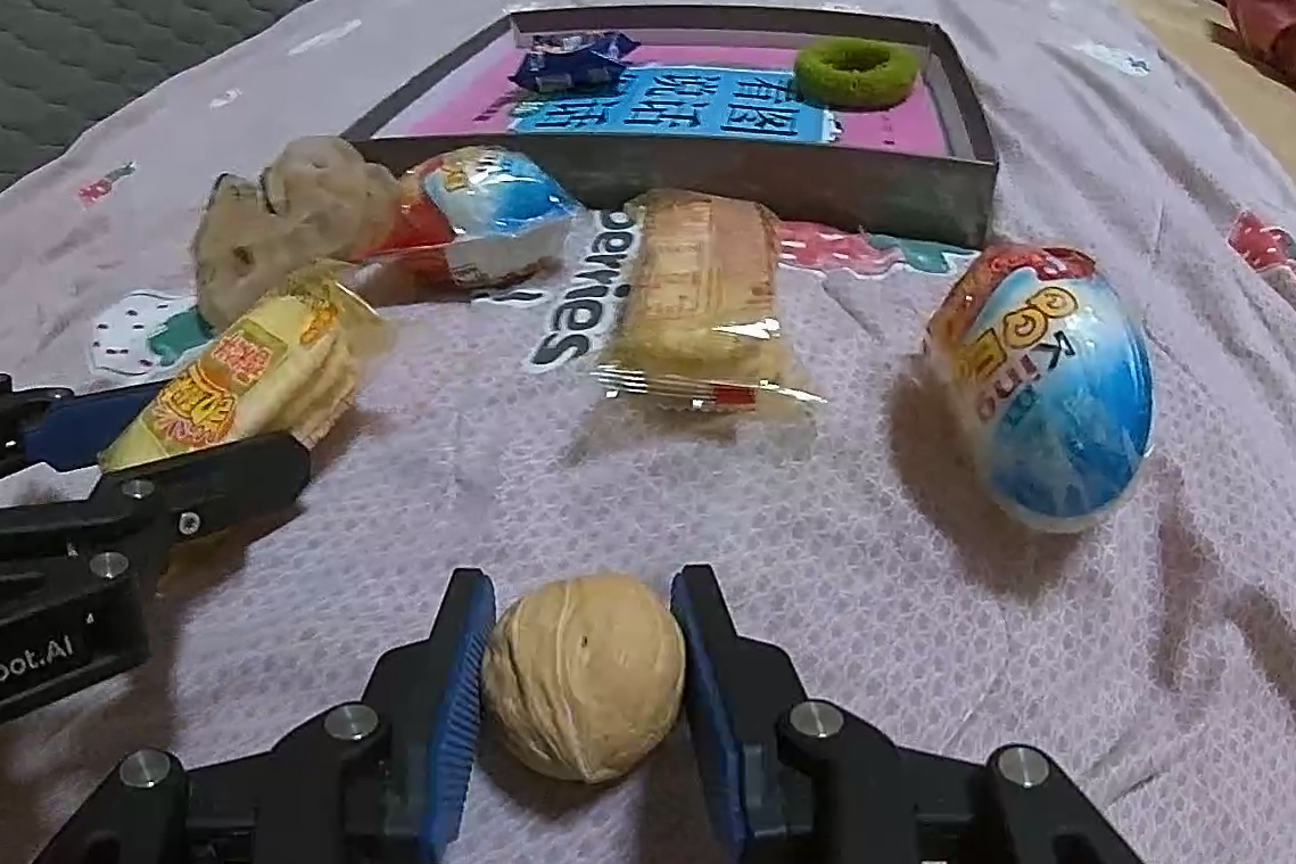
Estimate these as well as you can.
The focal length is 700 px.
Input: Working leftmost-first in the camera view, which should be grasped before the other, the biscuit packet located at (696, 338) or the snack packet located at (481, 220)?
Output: the snack packet
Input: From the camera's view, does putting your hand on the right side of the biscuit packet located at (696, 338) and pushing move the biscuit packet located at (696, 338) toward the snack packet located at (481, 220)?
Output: yes
